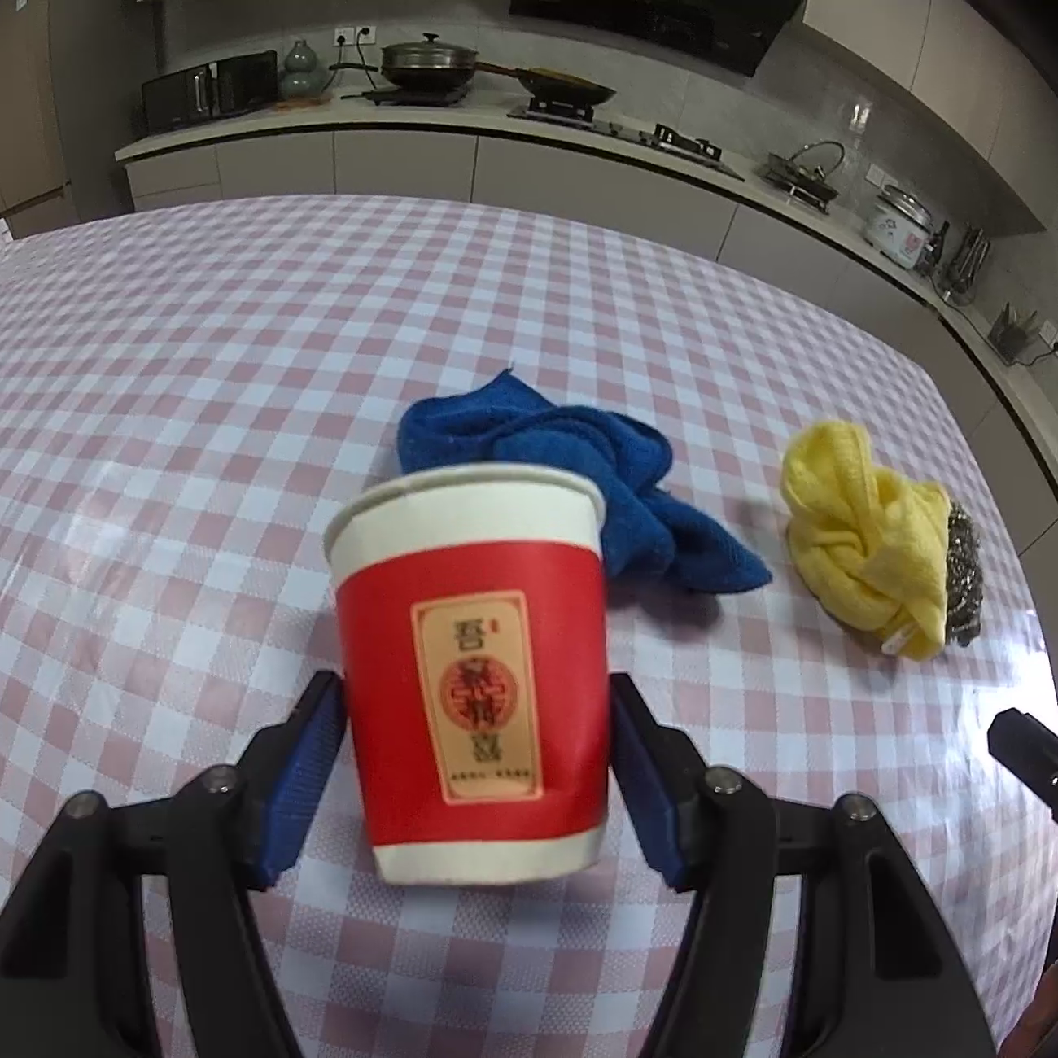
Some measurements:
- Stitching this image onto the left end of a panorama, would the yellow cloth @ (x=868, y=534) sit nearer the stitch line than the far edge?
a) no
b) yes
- b) yes
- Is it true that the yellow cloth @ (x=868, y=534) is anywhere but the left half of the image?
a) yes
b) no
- a) yes
